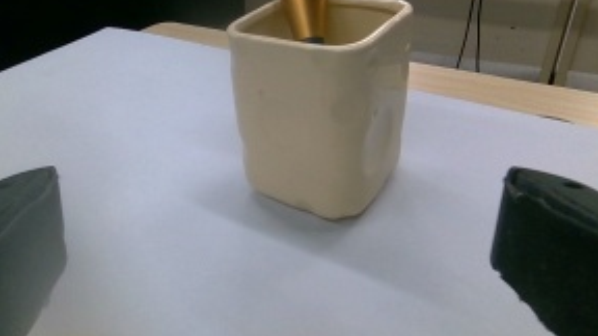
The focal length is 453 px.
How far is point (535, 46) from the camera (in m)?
1.27
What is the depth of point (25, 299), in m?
0.07
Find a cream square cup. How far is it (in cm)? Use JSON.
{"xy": [316, 106], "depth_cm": 22.0}
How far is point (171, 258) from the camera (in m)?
0.26
